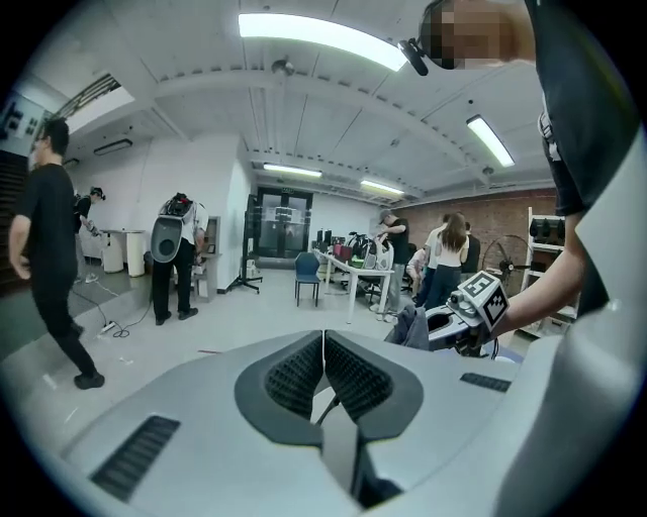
I'd like the distance from the camera to the spot at pixel (360, 307). (Unit: metres)
2.61 metres

camera to the spot at pixel (311, 254) distance pls
(Unit: metres)
2.85 metres

distance from camera to the spot at pixel (413, 295) (metres)?
3.07 metres

Depth of the spot at pixel (264, 144) from the viewer (metres)?
2.70 metres

How far off is the spot at pixel (365, 212) from whoever took this picture (metres)?
5.53 metres

